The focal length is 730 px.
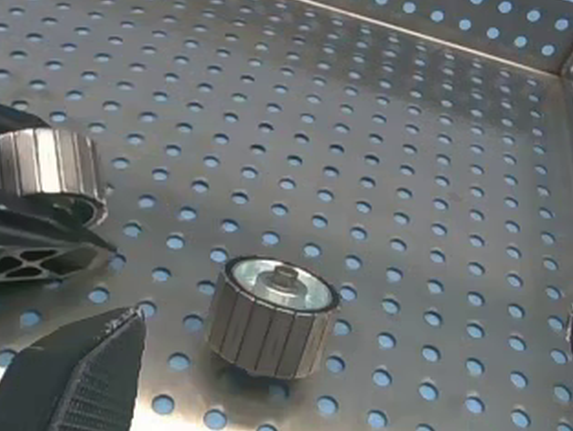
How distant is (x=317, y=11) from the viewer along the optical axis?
375 mm

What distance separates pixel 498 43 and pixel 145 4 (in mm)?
179

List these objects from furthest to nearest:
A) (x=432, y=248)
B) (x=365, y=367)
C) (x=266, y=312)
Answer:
(x=432, y=248) > (x=365, y=367) > (x=266, y=312)

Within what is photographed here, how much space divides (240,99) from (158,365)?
0.137 meters

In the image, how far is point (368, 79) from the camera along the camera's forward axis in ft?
1.120

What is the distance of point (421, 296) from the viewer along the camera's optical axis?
10.12 inches

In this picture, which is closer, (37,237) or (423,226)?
(37,237)

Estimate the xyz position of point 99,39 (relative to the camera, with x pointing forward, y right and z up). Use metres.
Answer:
(0.315, -0.081, 0.076)

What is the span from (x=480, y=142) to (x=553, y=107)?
0.061m

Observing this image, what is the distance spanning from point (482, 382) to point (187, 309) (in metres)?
0.099

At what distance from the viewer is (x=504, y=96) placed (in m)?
0.359

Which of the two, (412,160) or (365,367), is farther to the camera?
(412,160)

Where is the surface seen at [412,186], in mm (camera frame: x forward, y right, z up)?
(295, 51, 11)

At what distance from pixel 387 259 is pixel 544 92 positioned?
0.158 m

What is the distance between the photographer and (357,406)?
218mm

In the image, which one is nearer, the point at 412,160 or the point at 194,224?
the point at 194,224

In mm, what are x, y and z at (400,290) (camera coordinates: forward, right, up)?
(257, 40, -27)

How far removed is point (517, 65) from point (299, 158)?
156 mm

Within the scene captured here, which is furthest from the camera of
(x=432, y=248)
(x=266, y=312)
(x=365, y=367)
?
(x=432, y=248)

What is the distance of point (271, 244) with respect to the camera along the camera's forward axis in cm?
25.8

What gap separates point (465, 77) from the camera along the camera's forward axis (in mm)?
362

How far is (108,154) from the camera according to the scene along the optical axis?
26.6cm

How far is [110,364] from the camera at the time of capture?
0.291 feet
